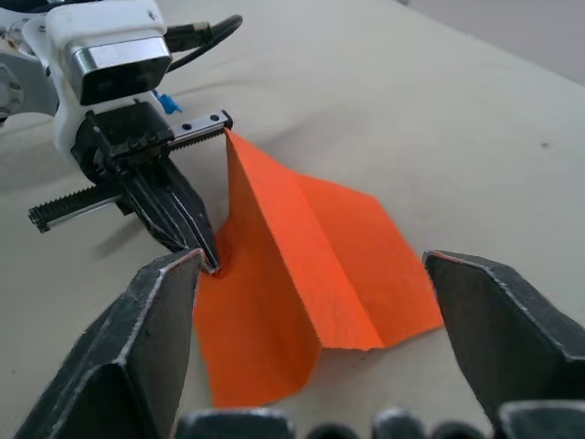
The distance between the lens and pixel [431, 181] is 21cm.
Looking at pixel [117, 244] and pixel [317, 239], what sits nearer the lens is pixel [317, 239].
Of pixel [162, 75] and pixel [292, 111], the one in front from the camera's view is pixel [162, 75].
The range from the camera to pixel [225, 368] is 15cm.
